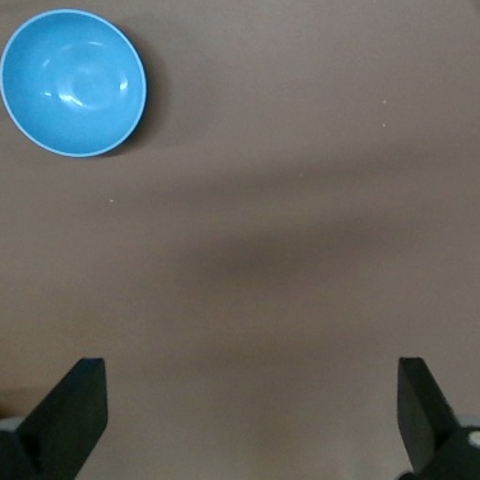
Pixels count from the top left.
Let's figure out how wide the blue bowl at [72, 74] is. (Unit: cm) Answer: 13.6
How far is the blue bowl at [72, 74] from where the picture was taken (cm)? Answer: 49.4
